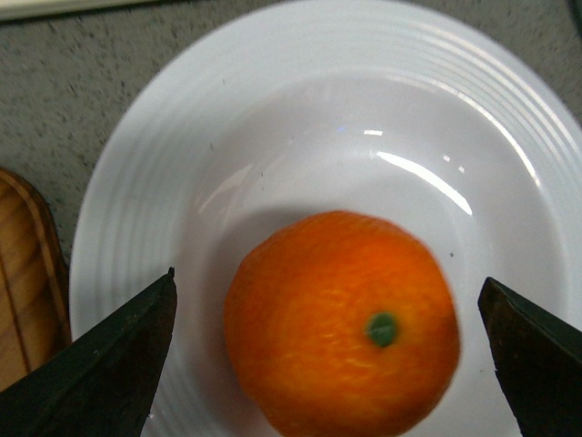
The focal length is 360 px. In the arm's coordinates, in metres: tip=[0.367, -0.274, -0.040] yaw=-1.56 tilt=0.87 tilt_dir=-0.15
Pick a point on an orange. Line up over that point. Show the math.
Orange: at (342, 331)
Going straight down, the gripper lands at: (327, 290)
Error right in the picture ≈ -0.001 m
Error up in the picture ≈ -0.011 m
Picture right, in the arm's axes = (cos(yaw), sin(yaw)) = (cos(-1.56), sin(-1.56)) = (0.011, -1.000)
Picture up, in the arm's axes = (-sin(yaw), cos(yaw)) = (1.000, 0.011)
Move = error right · picture right + error up · picture up = -0.001 · (0.011, -1.000) + (-0.011) · (1.000, 0.011) = (-0.011, 0.001) m
New position = tip + move = (0.367, -0.274) + (-0.011, 0.001) = (0.356, -0.273) m
Distance to move = √((-0.011)² + 0.001²) = 0.011 m
Lined up to begin with (within 0.02 m)? 0.011 < 0.02, so yes
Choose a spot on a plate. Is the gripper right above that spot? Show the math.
Plate: at (376, 108)
Going straight down, the gripper lands at: (327, 290)
Error right in the picture ≈ 0.032 m
Error up in the picture ≈ 0.084 m
Picture right, in the arm's axes = (cos(yaw), sin(yaw)) = (cos(-1.56), sin(-1.56)) = (0.011, -1.000)
Picture up, in the arm's axes = (-sin(yaw), cos(yaw)) = (1.000, 0.011)
Move = error right · picture right + error up · picture up = 0.032 · (0.011, -1.000) + 0.084 · (1.000, 0.011) = (0.084, -0.031) m
New position = tip + move = (0.367, -0.274) + (0.084, -0.031) = (0.451, -0.305) m
Distance to move = √(0.084² + (-0.031)²) = 0.090 m
Lined up (within 0.02 m)? 0.090 ≥ 0.02, so no
